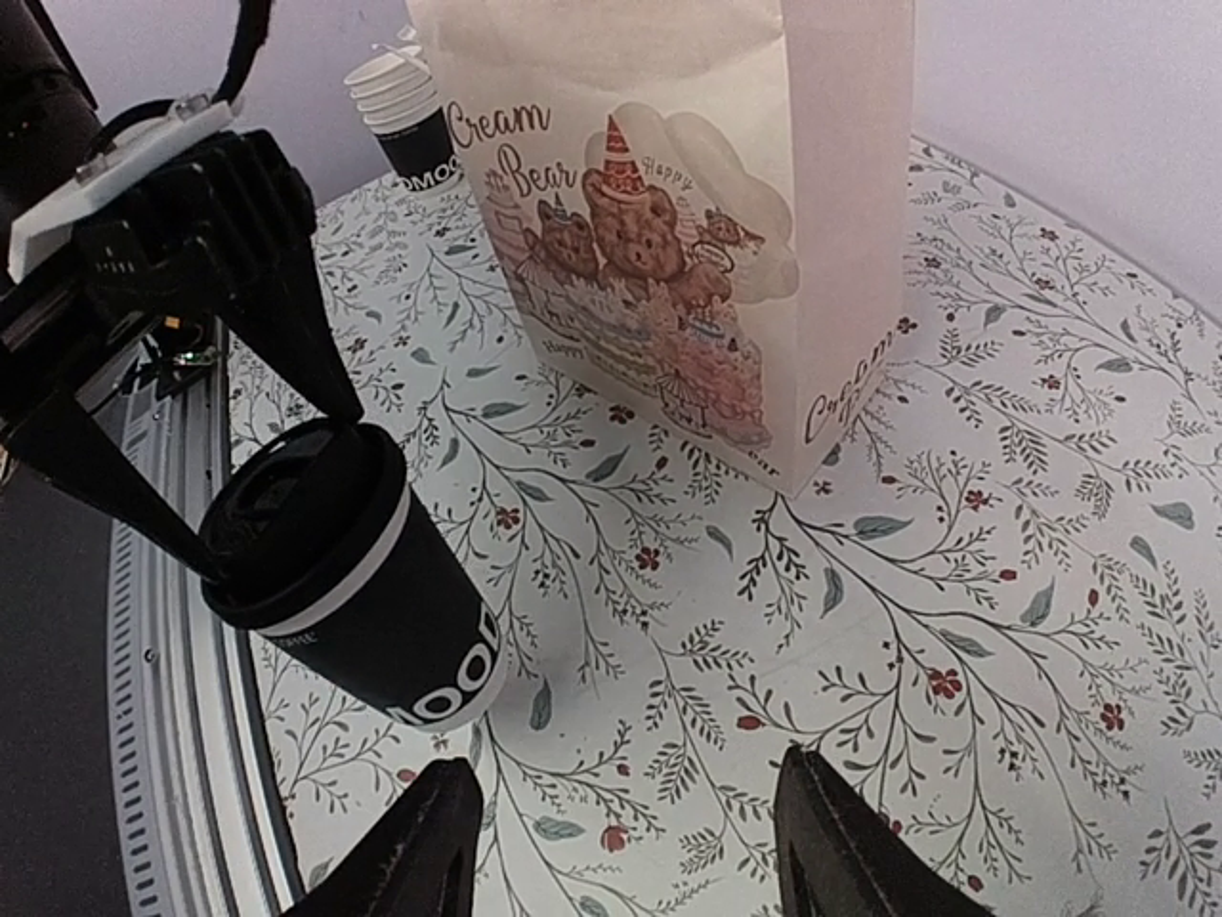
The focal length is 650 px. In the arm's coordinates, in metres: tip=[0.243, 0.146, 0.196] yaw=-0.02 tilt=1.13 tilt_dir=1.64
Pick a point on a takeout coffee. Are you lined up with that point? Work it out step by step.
Takeout coffee: pixel (392, 640)
Where the gripper would land if it went straight down: (703, 854)
Offset right in the picture ≈ -0.092 m
Offset up in the picture ≈ 0.063 m
Picture right, in the arm's axes = (cos(yaw), sin(yaw)) = (cos(-0.02), sin(-0.02)) = (1.000, -0.020)
Picture up, in the arm's axes = (-sin(yaw), cos(yaw)) = (0.020, 1.000)
Move = offset right · picture right + offset up · picture up = -0.092 · (1.000, -0.020) + 0.063 · (0.020, 1.000) = (-0.091, 0.065) m
Goal = tip + move = (0.243, 0.146) + (-0.091, 0.065) = (0.152, 0.211) m
Distance to move = √((-0.091)² + 0.065²) = 0.112 m
Lined up (within 0.02 m)? 0.112 ≥ 0.02, so no
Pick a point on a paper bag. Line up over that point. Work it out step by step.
Paper bag: pixel (667, 232)
Where the gripper would land if it went straight down: (703, 854)
Offset right in the picture ≈ 0.016 m (measured in the arm's xy plane; from this camera angle, the point appears left of the landing spot)
Offset up in the picture ≈ 0.217 m
Picture right, in the arm's axes = (cos(yaw), sin(yaw)) = (cos(-0.02), sin(-0.02)) = (1.000, -0.020)
Picture up, in the arm's axes = (-sin(yaw), cos(yaw)) = (0.020, 1.000)
Move = offset right · picture right + offset up · picture up = 0.016 · (1.000, -0.020) + 0.217 · (0.020, 1.000) = (0.020, 0.217) m
Goal = tip + move = (0.243, 0.146) + (0.020, 0.217) = (0.263, 0.363) m
Distance to move = √(0.020² + 0.217²) = 0.218 m
Lined up before moving (within 0.02 m)? 0.218 ≥ 0.02, so no
